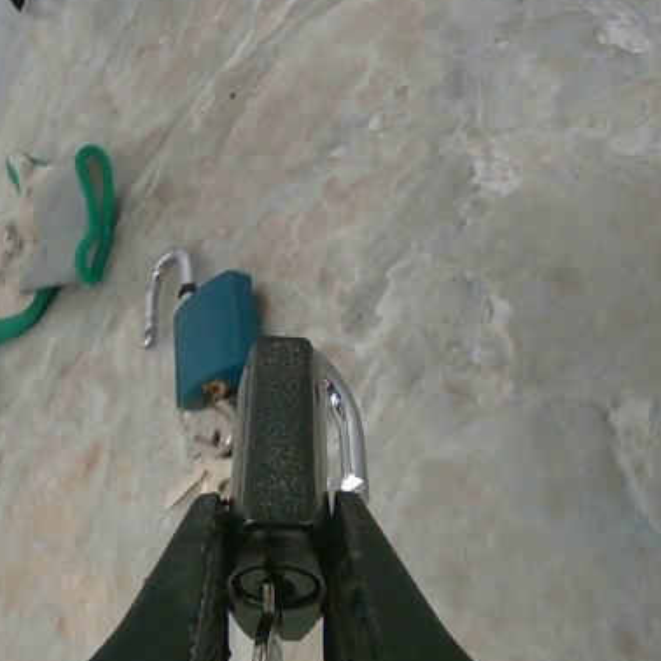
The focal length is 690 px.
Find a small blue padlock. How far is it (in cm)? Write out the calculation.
Position in the image: (215, 324)
Endpoints: (175, 384), (216, 275)
Apparent size = √((216 - 175)² + (384 - 275)²) = 116 px
Real size ≈ 3.9 cm
Depth = focal length · real size / apparent size = 690 · 3.9 / 116 = 23.2 cm
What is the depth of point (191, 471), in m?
0.227
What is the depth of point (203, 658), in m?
0.067
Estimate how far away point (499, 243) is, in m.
0.163
